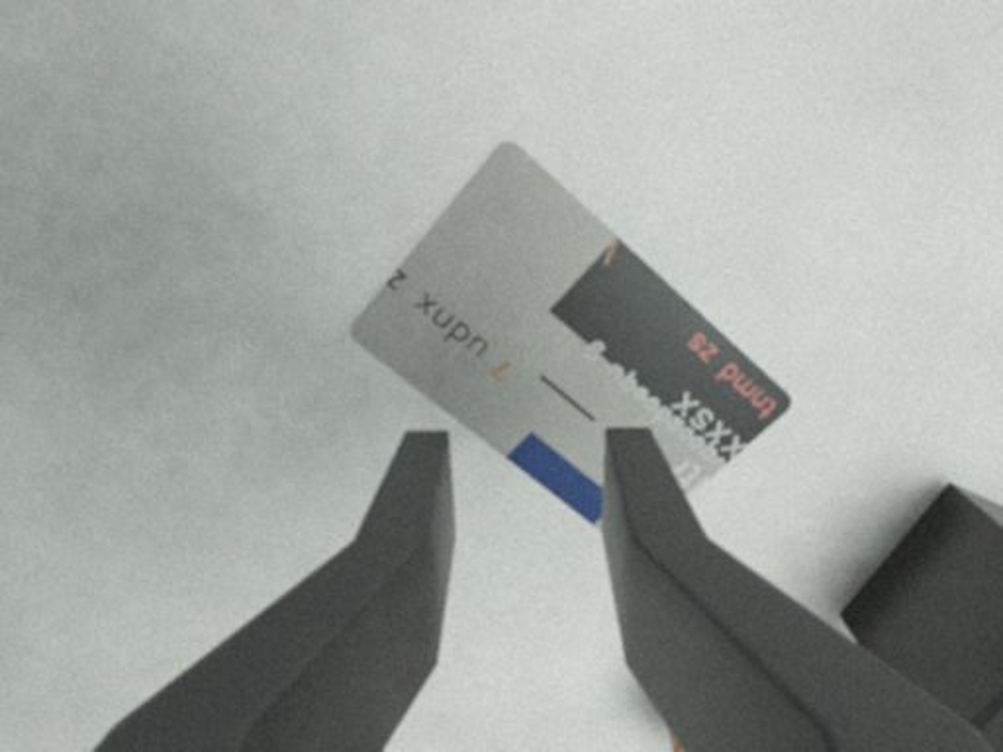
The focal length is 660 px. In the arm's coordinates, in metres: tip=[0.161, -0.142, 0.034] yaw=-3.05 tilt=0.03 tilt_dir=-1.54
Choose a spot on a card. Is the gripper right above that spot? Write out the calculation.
Card: pixel (561, 339)
Where the gripper would land: (525, 389)
Error right in the picture ≈ 0.007 m
Error up in the picture ≈ 0.011 m
Picture right, in the arm's axes = (cos(yaw), sin(yaw)) = (cos(-3.05), sin(-3.05)) = (-0.996, -0.091)
Picture up, in the arm's axes = (-sin(yaw), cos(yaw)) = (0.091, -0.996)
Move = error right × picture right + error up × picture up = 0.007 × (-0.996, -0.091) + 0.011 × (0.091, -0.996) = (-0.006, -0.012) m
Target = tip + move = (0.161, -0.142) + (-0.006, -0.012) = (0.155, -0.154) m
Length of the move = √((-0.006)² + (-0.012)²) = 0.013 m
Lined up (within 0.02 m)? 0.013 < 0.02, so yes
